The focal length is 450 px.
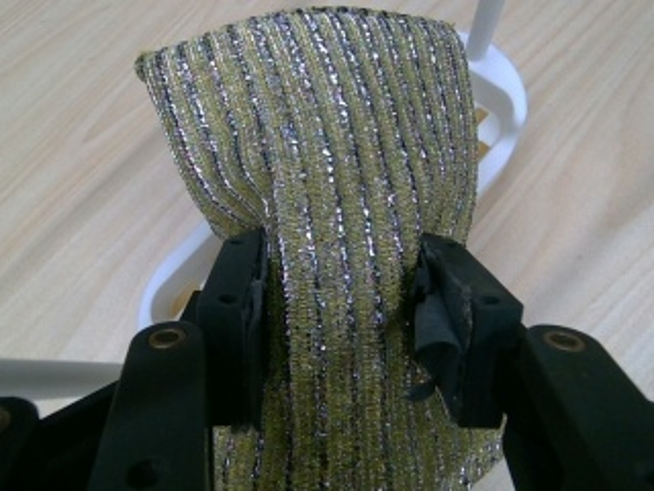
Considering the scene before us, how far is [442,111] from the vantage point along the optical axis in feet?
0.35

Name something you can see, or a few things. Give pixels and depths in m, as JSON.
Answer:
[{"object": "gold striped cloth", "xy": [330, 154], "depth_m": 0.093}, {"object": "white rack", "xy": [509, 101], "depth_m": 0.156}]

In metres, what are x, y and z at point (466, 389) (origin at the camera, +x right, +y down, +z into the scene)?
(0.024, 0.024, 0.076)

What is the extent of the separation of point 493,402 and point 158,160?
0.17 m

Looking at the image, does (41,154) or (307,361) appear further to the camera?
(41,154)

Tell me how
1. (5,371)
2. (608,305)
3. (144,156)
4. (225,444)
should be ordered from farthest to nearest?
1. (144,156)
2. (608,305)
3. (225,444)
4. (5,371)

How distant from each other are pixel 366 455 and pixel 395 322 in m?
0.03

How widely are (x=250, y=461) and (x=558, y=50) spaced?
194 millimetres

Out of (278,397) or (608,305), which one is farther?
(608,305)

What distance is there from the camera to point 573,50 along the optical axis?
0.19 m

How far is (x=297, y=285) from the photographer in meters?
0.09

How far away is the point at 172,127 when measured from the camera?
0.307 ft

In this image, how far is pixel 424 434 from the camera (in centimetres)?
9.1

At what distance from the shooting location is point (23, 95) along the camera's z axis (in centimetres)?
20.6

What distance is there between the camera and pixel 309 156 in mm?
92

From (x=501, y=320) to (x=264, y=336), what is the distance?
1.68 inches

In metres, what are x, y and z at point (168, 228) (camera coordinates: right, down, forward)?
(-0.066, -0.007, 0.182)

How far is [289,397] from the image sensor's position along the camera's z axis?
3.41 inches
